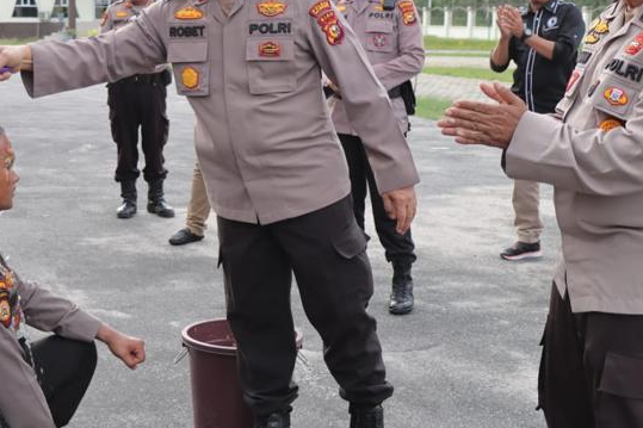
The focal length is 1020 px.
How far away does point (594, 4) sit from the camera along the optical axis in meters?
51.8

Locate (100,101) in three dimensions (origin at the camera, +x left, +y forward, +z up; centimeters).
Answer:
(407, 1867, 207)

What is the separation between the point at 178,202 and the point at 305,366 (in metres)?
4.54

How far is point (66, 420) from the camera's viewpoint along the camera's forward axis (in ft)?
11.9

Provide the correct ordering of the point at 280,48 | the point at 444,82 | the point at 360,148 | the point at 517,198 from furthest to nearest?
the point at 444,82
the point at 517,198
the point at 360,148
the point at 280,48

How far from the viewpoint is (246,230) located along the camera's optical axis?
373 centimetres

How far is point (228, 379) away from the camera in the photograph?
13.1 feet

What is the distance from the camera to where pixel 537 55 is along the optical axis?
7062mm

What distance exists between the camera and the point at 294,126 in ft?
11.9

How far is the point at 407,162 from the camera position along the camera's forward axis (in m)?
3.66

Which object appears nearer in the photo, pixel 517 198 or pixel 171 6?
pixel 171 6

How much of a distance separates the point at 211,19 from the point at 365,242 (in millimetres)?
979

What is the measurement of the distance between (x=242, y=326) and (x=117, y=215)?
5.07 m

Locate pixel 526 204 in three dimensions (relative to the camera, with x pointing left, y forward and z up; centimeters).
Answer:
(-144, 734, 7)

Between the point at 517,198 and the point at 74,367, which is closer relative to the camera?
the point at 74,367

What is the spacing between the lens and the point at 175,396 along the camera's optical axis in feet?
15.4

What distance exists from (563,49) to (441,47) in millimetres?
41174

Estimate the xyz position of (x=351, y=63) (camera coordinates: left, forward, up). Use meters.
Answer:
(-0.10, 3.63, 0.53)

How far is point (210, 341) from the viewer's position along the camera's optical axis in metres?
4.25

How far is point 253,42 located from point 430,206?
19.0 feet

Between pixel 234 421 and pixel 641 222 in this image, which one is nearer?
pixel 641 222

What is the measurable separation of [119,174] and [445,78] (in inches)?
727

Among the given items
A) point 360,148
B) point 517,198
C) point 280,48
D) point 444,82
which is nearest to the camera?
point 280,48
